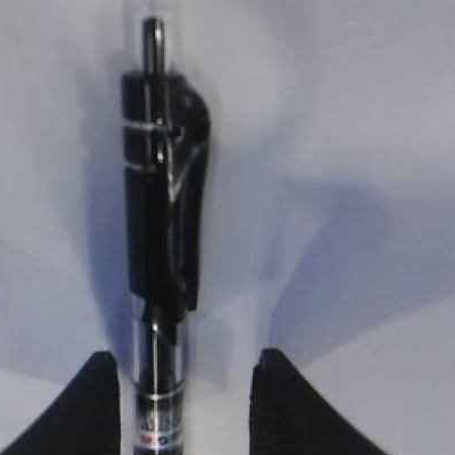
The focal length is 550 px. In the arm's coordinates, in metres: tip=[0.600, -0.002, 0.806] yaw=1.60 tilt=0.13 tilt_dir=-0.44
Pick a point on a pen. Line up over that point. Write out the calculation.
Pen: pixel (161, 260)
Spot straight below the gripper: (182, 365)
Error right in the picture ≈ -0.004 m
Error up in the picture ≈ 0.025 m
Picture right, in the arm's axes = (cos(yaw), sin(yaw)) = (cos(1.60), sin(1.60)) = (-0.029, 1.000)
Picture up, in the arm's axes = (-sin(yaw), cos(yaw)) = (-1.000, -0.029)
Move = error right * picture right + error up * picture up = -0.004 * (-0.029, 1.000) + 0.025 * (-1.000, -0.029) = (-0.025, -0.005) m
Goal = tip + move = (0.600, -0.002) + (-0.025, -0.005) = (0.575, -0.007) m
Length of the move = sqrt((-0.025)^2 + (-0.005)^2) = 0.025 m
Lined up before the move (within 0.02 m)? 0.025 >= 0.02, so no
